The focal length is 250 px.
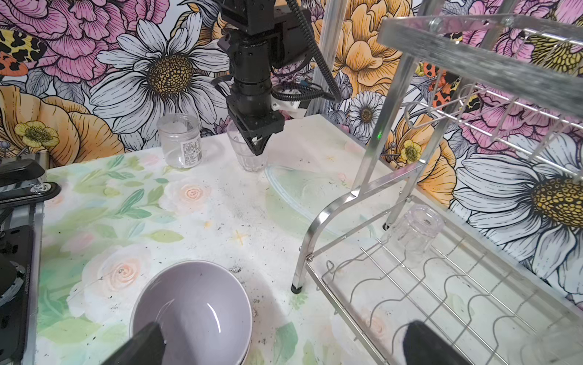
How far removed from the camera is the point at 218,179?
524 mm

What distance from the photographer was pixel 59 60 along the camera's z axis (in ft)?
1.495

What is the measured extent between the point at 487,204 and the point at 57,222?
0.806 metres

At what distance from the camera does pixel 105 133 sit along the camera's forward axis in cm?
55.9

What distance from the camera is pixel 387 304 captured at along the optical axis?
374 millimetres

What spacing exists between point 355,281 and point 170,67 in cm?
57.2

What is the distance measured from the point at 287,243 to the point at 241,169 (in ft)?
0.695

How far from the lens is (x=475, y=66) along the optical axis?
13.1cm

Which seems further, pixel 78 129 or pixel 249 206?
pixel 78 129

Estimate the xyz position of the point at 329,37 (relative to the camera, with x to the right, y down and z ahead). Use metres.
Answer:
(0.109, -0.391, 0.741)

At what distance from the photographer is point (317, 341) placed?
1.054 feet

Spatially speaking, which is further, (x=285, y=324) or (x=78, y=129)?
(x=78, y=129)

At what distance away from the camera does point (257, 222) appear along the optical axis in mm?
453

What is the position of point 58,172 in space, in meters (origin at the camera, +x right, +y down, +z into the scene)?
(-0.465, -0.018, 0.476)

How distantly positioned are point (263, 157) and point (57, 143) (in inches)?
17.41

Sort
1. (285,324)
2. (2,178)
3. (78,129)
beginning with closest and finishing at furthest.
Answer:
(285,324)
(2,178)
(78,129)

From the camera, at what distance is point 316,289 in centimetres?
37.4

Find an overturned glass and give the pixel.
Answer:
(416, 228)
